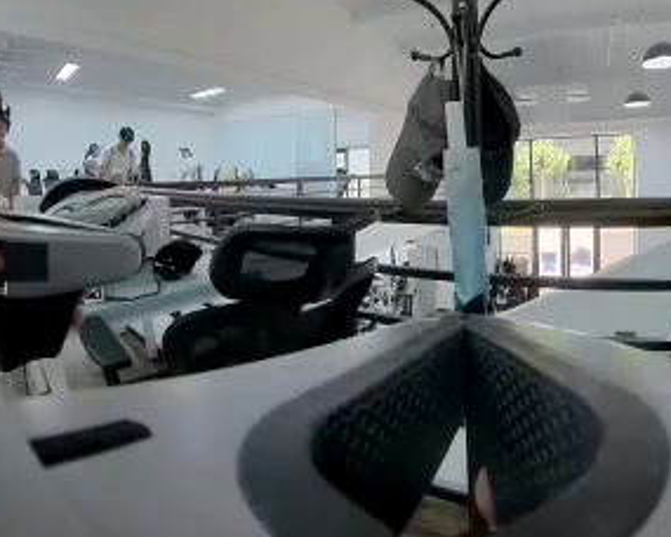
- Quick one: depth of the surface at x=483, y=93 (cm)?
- Maybe 56.2 cm.
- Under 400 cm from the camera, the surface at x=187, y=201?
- yes
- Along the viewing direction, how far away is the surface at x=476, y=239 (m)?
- The camera is 0.558 m from the surface at x=476, y=239.
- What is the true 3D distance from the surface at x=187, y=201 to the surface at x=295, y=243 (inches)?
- Approximately 58.5 in.
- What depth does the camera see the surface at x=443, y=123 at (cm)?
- That's 59.5 cm.
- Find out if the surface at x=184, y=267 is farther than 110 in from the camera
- no
